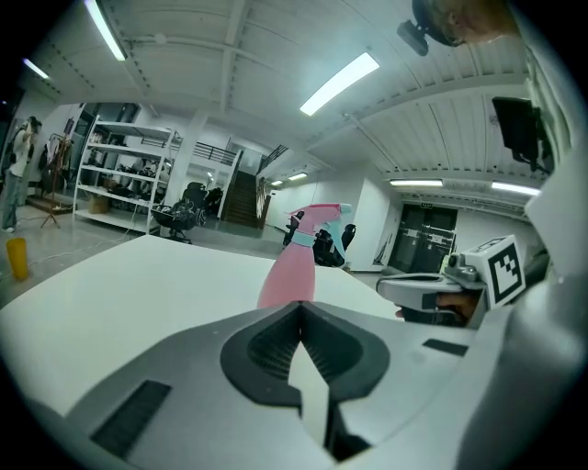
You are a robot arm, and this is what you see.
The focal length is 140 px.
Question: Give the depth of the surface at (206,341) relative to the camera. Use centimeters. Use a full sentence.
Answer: Looking through the camera, the surface at (206,341) is about 4.8 centimetres away.

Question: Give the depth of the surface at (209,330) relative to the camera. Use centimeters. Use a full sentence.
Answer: Looking through the camera, the surface at (209,330) is about 5.8 centimetres away.

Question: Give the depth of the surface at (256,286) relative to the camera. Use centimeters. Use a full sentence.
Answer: Looking through the camera, the surface at (256,286) is about 30.8 centimetres away.

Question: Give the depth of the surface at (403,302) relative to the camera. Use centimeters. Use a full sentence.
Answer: Looking through the camera, the surface at (403,302) is about 12.8 centimetres away.

